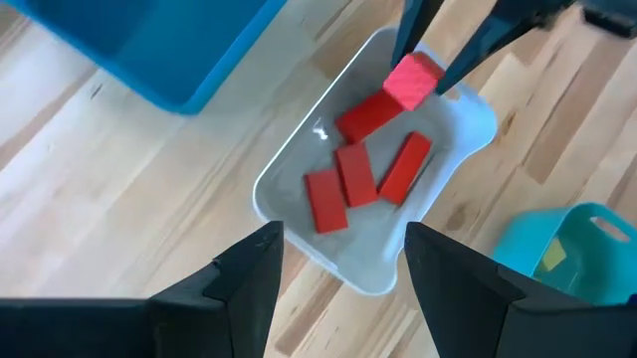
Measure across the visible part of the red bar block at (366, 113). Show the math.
Real size ≈ 2.9 cm
Edges: (360, 104), (377, 129)
Apparent size = √((377 − 360)² + (129 − 104)²) = 30 px
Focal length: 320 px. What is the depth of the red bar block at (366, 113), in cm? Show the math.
Distance = focal length × real size / apparent size = 320 × 2.9 / 30 = 30.9 cm
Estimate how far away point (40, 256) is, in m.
0.278
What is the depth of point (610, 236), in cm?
33.5
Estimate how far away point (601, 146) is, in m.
0.401
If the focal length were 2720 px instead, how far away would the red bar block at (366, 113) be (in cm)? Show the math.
Distance = focal length × real size / apparent size = 2720 × 2.9 / 30 = 262.9 cm
